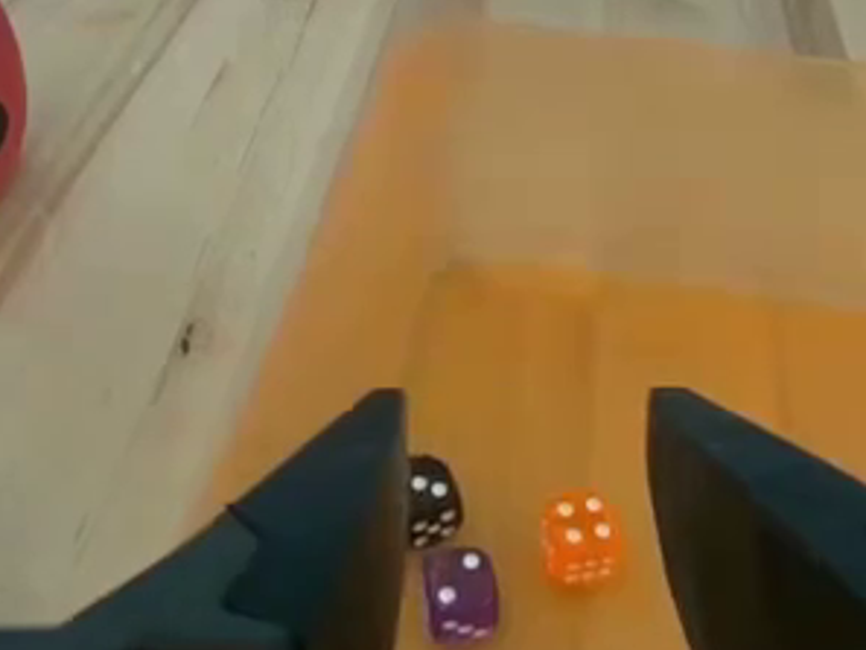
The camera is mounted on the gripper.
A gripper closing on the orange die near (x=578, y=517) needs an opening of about 1.5 centimeters.
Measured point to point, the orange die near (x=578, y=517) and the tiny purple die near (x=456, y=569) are 2.8 centimeters apart.
